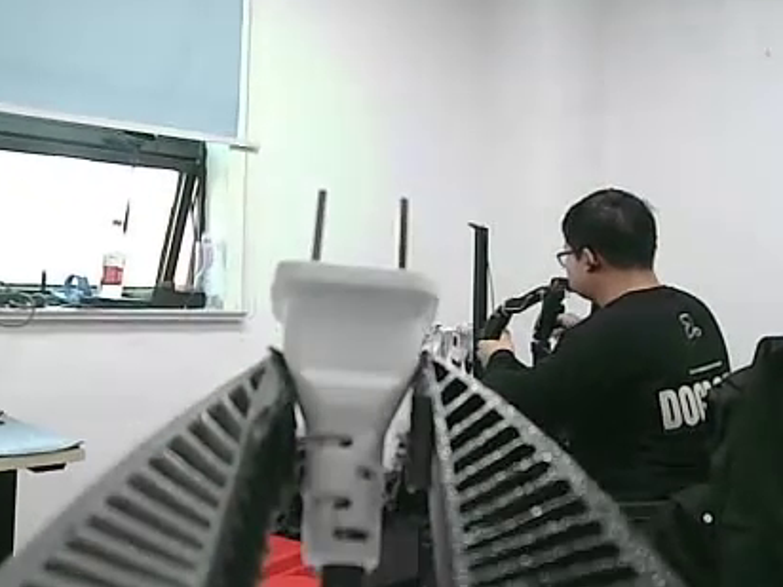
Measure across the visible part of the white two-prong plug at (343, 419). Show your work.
Physical size ≈ 4.1 cm
Endpoints: (329, 564), (358, 267)
Apparent size = √((358 - 329)² + (564 - 267)²) = 298 px
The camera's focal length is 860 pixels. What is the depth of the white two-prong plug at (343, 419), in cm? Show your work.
Distance = focal length × physical size / apparent size = 860 × 4.1 / 298 = 11.8 cm
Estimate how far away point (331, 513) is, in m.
0.120
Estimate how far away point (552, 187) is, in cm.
284.7
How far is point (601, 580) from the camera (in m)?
0.083
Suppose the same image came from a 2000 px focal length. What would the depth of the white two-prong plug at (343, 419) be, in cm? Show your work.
Distance = focal length × physical size / apparent size = 2000 × 4.1 / 298 = 27.5 cm
